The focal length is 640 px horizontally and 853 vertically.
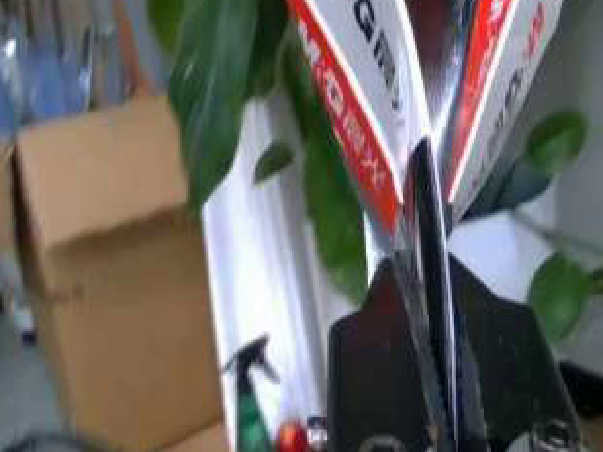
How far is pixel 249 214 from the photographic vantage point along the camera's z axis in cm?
123.0

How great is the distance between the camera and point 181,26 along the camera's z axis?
72.7 cm

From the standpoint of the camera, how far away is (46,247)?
3.925ft

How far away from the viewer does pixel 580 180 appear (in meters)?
1.17

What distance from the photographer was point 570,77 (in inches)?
46.15

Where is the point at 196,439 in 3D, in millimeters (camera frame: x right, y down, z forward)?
(-230, 355, 1407)

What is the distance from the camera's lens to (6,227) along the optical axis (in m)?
1.27

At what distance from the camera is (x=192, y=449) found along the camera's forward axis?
1373mm

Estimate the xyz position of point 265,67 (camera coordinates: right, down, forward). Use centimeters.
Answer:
(-3.9, -13.0, 72.6)

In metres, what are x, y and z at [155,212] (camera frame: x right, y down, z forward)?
(-0.279, -0.017, 1.262)

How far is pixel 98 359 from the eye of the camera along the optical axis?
1.31 meters

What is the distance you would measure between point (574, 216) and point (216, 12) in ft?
2.69

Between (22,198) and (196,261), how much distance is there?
347mm

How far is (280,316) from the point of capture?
4.028 feet
